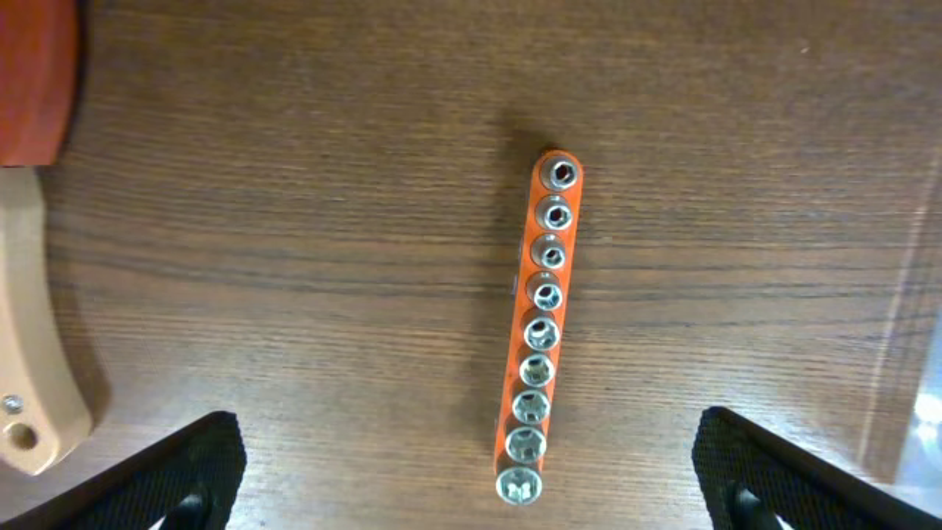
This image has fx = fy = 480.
Is the orange socket rail at <548, 245>'s pixel column index in the image lower than the close beige-handled orange scraper at <44, 410>'s?

no

If the orange socket rail at <548, 245> were shoved straight toward the close beige-handled orange scraper at <44, 410>, which way would it slide in the camera's view, left or right?

left

